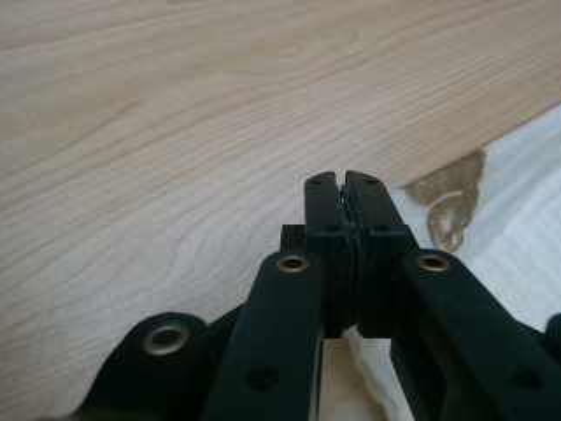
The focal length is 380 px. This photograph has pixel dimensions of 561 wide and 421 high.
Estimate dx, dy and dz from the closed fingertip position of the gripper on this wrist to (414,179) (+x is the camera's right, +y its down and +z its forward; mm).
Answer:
(38, -15, 49)

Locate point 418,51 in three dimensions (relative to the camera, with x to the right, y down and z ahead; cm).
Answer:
(7.6, -8.8, 20.4)

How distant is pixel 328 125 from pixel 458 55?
3.84 inches

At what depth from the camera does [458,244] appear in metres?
0.14

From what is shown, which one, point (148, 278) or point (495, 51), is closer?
point (148, 278)

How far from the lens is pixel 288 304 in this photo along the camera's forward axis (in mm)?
66

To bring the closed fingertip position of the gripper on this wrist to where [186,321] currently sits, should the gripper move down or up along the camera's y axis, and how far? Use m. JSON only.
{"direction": "down", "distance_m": 0.017}

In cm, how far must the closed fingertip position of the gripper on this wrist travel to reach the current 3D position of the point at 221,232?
5.3

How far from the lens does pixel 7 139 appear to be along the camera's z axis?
0.522 ft

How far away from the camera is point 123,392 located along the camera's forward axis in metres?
0.05

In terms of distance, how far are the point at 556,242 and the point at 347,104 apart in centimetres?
10.9

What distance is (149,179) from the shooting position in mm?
153

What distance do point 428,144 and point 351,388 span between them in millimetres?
112

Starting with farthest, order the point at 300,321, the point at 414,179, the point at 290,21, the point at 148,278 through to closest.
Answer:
the point at 290,21 → the point at 414,179 → the point at 148,278 → the point at 300,321

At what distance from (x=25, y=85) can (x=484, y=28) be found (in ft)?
0.80

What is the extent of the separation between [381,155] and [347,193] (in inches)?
2.52

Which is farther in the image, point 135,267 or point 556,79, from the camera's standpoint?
point 556,79

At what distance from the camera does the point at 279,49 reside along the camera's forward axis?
19.6cm

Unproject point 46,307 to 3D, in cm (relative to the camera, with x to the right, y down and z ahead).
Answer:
(-7.4, 3.1, 12.7)

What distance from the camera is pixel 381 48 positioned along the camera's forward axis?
0.666 feet

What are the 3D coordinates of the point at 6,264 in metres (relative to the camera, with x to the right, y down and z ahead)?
(-0.090, 0.018, 0.133)

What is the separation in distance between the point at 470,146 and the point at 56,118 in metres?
0.18

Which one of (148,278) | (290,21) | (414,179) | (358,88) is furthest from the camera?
(290,21)

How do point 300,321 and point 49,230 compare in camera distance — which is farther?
point 49,230

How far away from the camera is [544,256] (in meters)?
0.14

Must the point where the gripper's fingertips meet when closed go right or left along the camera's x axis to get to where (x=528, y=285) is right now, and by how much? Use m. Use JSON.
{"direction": "right", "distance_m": 0.075}

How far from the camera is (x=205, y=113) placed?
0.564 feet
